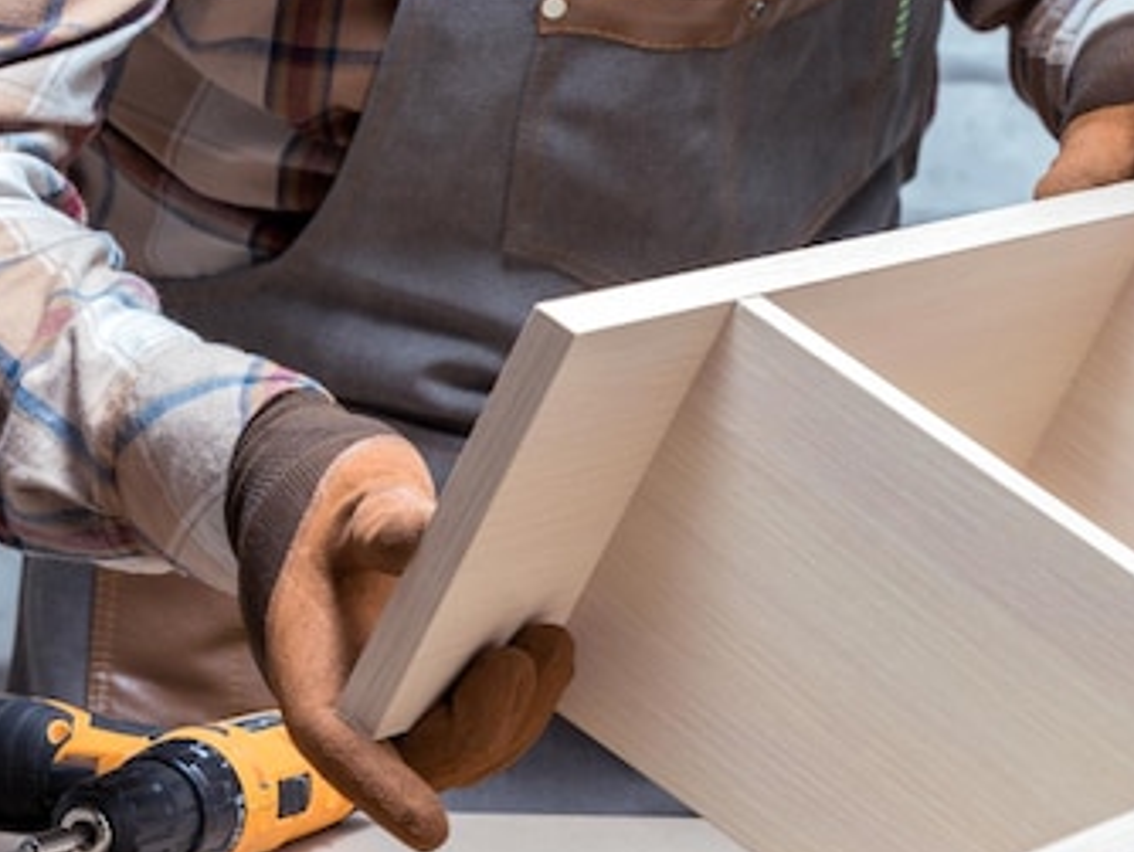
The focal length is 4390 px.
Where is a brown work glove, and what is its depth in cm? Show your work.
Location: (334, 599)
Edge pixels: (263, 409), (449, 829)
Apparent span = √((449 − 263)² + (829 − 409)²) = 459 px
True span ≈ 14.0 cm
Depth = focal length × true span / apparent span = 4390 × 14.0 / 459 = 133.9 cm
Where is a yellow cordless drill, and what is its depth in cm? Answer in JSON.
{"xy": [89, 775], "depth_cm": 149.6}
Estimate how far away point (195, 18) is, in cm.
159.2
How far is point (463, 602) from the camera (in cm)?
126.9
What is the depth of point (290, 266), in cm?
166.6
